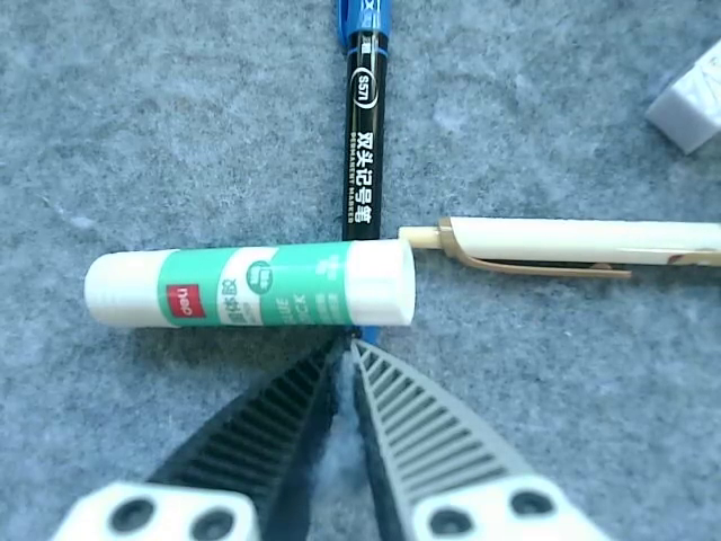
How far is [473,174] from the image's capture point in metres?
0.139

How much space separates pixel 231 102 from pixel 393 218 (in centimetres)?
5.8

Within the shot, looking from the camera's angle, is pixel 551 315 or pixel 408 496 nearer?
pixel 408 496

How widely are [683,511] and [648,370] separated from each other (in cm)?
3.6

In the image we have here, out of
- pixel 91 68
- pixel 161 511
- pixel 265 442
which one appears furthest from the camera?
pixel 91 68

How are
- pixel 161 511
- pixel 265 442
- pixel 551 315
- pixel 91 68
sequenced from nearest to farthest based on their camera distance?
pixel 161 511, pixel 265 442, pixel 551 315, pixel 91 68

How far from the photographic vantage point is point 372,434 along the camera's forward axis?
10.1cm

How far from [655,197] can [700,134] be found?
0.018 metres

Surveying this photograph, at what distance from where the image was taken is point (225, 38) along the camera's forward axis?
0.150 m

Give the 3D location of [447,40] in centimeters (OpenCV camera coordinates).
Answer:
(2.5, -6.5, 14.3)

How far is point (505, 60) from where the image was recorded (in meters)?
0.141

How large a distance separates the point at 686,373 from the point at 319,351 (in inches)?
3.70

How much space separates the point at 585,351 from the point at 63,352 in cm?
14.4

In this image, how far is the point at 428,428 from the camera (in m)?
0.096

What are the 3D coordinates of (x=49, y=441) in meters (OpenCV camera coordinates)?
(-0.087, 0.048, 0.144)

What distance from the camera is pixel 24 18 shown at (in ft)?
0.521

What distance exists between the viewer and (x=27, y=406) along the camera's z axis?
0.146 metres

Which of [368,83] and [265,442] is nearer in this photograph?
[265,442]

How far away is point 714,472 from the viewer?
0.418 ft

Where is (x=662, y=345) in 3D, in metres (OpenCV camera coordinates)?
(0.078, 0.019, 0.132)

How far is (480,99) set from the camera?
0.141 meters

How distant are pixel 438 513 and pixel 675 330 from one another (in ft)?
0.306
